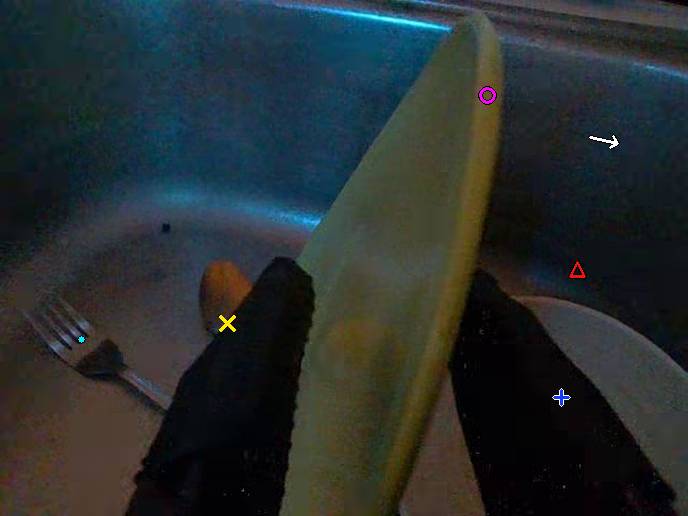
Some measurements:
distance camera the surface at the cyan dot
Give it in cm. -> 27.3cm
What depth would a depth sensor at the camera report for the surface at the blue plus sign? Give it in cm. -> 6.3cm
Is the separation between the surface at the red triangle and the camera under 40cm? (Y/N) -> Y
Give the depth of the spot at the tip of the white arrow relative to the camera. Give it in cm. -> 24.4cm
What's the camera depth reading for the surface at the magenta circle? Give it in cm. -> 7.2cm
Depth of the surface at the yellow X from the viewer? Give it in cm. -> 7.7cm
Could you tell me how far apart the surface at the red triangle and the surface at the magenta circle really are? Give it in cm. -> 26.5cm
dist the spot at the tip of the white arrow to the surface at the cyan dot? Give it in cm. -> 34.8cm
